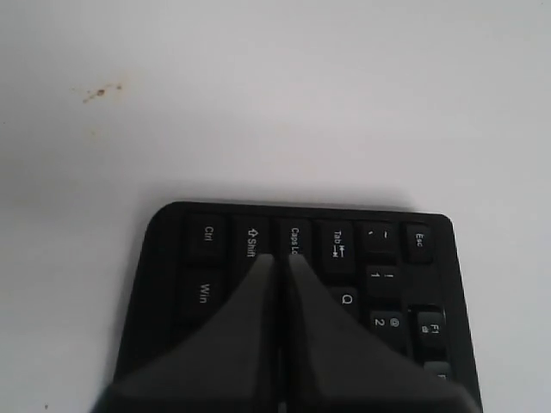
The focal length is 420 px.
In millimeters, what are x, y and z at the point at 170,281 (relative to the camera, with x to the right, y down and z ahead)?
(-42, 38, 174)

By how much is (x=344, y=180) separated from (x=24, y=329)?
15.8 cm

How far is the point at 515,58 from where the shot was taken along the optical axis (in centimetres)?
27.6

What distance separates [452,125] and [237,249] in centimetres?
15.1

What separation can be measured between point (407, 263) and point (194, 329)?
0.10 m

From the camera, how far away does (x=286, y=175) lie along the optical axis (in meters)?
0.22

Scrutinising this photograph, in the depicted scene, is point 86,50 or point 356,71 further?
point 356,71

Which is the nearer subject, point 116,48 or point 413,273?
point 413,273

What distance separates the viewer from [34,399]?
0.537 feet

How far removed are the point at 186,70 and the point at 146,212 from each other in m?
0.08

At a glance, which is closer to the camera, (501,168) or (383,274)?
(383,274)

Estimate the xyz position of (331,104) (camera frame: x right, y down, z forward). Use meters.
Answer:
(0.032, -0.048, 0.240)

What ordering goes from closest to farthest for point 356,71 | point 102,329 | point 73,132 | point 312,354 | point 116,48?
point 312,354
point 102,329
point 73,132
point 116,48
point 356,71

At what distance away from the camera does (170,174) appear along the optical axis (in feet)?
0.68

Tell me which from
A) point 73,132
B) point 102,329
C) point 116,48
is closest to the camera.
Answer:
point 102,329

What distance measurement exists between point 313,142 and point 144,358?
0.432ft

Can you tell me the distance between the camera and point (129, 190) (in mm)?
202

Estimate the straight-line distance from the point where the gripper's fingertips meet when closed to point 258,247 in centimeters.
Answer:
6.2

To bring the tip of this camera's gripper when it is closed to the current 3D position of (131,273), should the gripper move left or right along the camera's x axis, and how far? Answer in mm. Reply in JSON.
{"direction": "left", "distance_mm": 65}

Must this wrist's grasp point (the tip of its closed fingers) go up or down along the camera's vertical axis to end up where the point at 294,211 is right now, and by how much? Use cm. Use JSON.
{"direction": "up", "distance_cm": 2.4}

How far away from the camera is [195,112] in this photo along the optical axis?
0.22m

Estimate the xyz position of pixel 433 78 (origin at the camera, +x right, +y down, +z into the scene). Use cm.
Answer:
(9.6, -6.7, 25.9)

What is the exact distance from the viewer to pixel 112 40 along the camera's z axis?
23.3 cm

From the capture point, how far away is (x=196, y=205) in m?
0.19

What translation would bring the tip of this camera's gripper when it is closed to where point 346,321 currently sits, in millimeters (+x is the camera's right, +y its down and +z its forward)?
(12, -9, -40)

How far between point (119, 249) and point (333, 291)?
0.315ft

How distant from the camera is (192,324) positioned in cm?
16.6
